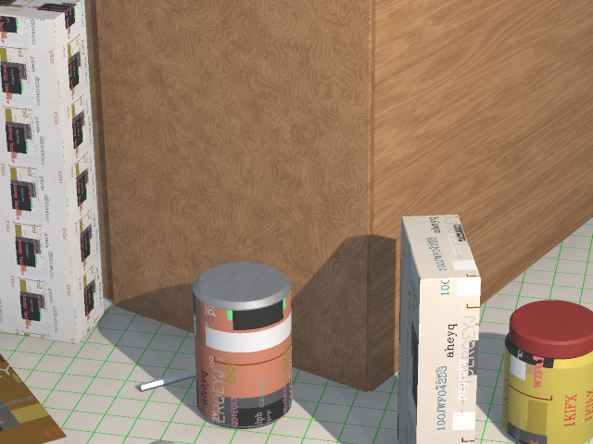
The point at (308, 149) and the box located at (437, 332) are 0.7 feet apart.
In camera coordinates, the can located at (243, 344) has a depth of 4.4 feet.
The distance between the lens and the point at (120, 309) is 5.1 feet.
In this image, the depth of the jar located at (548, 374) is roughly 4.3 feet.
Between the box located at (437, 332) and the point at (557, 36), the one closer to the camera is the box located at (437, 332).
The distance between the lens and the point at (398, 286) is 4.6 feet.
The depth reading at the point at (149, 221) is 4.9 feet.
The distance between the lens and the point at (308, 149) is 4.4 feet.
